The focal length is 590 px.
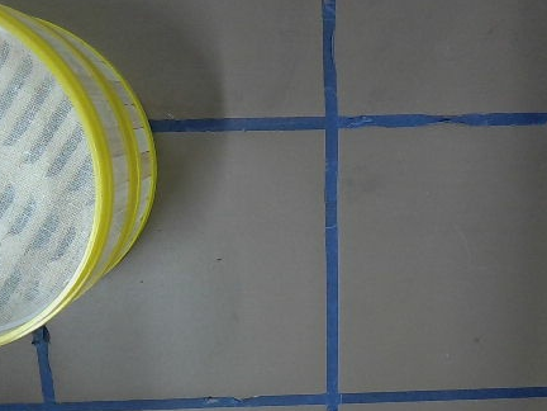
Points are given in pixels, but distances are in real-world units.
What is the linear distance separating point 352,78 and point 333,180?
0.082 metres

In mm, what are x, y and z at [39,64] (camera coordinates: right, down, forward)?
(-141, -86, 374)

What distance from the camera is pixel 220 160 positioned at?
477mm

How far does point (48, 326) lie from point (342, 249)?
0.256m

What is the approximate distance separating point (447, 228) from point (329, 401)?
0.605 feet

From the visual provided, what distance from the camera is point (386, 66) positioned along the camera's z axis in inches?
18.00

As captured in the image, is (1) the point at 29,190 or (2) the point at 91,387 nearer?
(1) the point at 29,190

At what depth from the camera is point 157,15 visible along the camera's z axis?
1.508ft

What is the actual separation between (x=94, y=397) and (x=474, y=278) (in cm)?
34.5

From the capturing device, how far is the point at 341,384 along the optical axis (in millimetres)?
507

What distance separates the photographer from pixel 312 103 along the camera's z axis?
0.466 metres

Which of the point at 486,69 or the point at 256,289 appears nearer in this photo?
the point at 486,69

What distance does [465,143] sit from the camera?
0.464 metres

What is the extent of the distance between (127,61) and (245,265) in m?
0.184

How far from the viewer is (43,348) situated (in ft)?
1.673

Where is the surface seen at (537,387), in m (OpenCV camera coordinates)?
(0.237, 0.163, 0.500)

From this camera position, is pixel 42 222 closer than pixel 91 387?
Yes

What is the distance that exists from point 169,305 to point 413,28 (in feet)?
0.979

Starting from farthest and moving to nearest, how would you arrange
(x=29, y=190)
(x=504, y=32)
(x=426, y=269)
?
(x=426, y=269) → (x=504, y=32) → (x=29, y=190)

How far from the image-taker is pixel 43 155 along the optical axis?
0.390m

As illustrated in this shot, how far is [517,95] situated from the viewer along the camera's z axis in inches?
17.94

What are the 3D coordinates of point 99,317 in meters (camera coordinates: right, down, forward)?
(-0.146, 0.095, 0.504)

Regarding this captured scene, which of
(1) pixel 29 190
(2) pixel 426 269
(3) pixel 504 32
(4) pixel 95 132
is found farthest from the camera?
(2) pixel 426 269
